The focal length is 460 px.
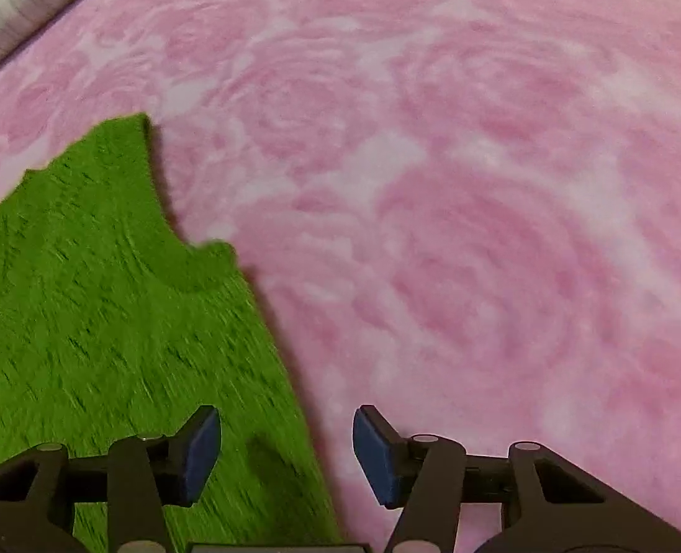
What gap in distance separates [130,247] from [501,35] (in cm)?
28.1

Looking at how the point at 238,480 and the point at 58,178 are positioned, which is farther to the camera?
the point at 58,178

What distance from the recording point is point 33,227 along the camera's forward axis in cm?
30.4

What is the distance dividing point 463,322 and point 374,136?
0.405 ft

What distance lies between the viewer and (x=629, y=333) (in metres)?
0.180

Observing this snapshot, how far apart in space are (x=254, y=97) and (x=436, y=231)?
0.169 m

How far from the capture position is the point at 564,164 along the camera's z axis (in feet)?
0.733

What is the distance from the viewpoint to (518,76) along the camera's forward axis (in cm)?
25.5

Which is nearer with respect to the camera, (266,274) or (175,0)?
(266,274)

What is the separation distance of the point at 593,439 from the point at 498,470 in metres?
0.110

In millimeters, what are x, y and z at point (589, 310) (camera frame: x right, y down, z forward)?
(115, 13, 190)

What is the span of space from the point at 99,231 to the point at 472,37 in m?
0.283

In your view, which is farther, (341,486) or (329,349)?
(329,349)

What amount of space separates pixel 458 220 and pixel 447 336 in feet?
0.198

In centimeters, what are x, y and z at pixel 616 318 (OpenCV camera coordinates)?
(12.8, 1.6, 18.5)

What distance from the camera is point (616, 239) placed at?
0.654ft

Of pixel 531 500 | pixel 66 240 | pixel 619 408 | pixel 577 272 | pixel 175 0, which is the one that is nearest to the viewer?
pixel 531 500

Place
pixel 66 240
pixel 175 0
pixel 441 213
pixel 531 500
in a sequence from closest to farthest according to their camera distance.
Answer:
pixel 531 500 → pixel 441 213 → pixel 66 240 → pixel 175 0

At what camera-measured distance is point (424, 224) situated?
233 mm

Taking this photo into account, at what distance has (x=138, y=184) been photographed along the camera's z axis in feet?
0.923

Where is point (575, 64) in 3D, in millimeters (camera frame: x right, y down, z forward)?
(154, -137, 248)

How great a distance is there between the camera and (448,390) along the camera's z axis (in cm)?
19.5

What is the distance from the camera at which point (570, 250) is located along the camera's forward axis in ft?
0.671
